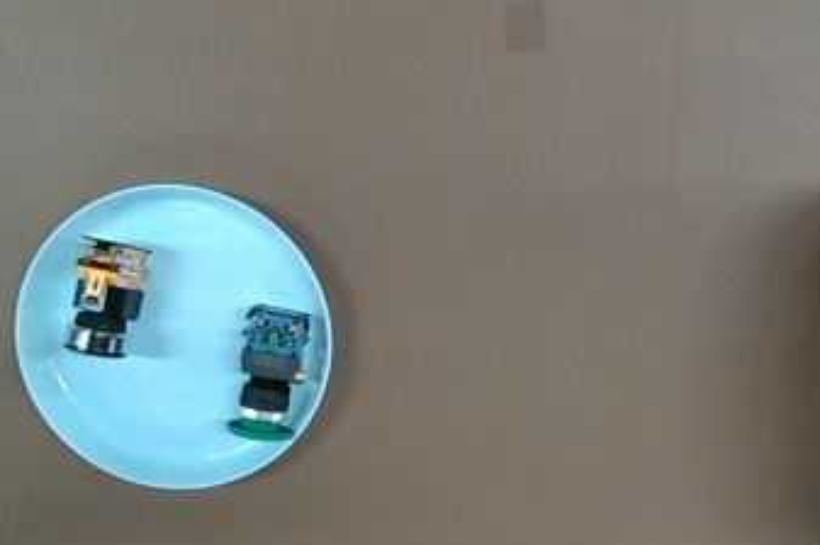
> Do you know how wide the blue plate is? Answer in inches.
7.3 inches.
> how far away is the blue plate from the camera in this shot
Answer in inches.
22.9 inches.
